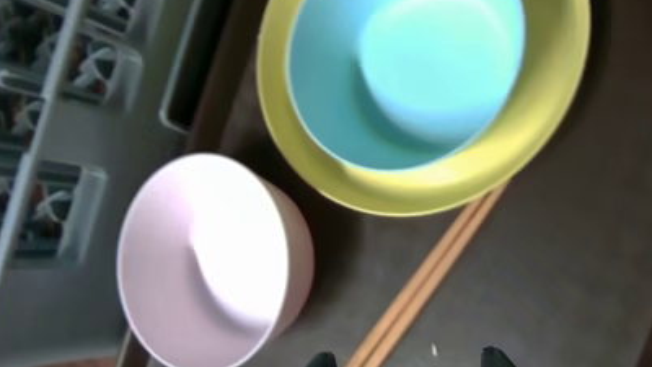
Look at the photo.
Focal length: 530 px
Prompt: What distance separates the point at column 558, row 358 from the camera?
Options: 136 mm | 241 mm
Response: 241 mm

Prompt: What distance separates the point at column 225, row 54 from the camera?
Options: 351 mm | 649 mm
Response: 351 mm

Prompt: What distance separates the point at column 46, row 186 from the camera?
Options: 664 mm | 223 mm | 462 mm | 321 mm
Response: 321 mm

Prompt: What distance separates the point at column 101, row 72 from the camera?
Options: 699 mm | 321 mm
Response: 321 mm

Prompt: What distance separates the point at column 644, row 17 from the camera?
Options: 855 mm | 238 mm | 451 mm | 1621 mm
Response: 238 mm

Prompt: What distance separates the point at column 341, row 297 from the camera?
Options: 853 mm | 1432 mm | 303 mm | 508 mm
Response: 303 mm

